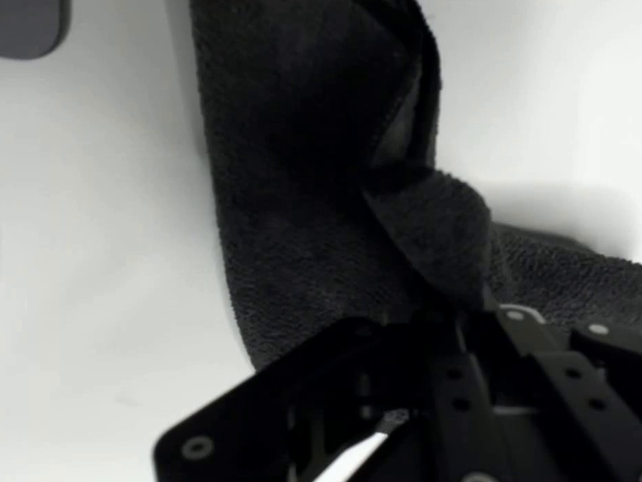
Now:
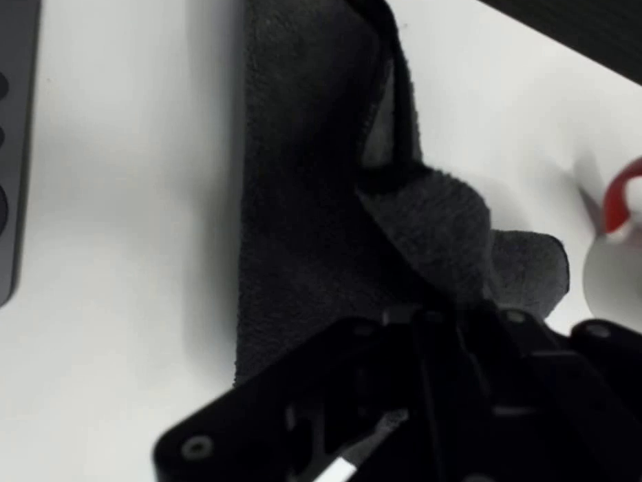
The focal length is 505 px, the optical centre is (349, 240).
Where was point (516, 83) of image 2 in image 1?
out of view
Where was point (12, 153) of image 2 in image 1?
out of view
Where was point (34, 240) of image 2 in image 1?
out of view
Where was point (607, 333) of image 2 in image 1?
on the gripper
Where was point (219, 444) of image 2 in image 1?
on the gripper
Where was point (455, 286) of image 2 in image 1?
on the gripper
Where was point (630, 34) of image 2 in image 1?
out of view
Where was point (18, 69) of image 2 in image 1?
out of view
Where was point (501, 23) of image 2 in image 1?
out of view
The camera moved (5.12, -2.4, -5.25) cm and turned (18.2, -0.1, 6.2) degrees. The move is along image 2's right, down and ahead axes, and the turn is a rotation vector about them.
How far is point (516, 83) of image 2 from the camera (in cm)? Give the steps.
Match in image 1: out of view, so can't triangulate
Depth: about 26.6 cm
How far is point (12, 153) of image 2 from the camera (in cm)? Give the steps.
Match in image 1: out of view, so can't triangulate
Depth: about 19.7 cm
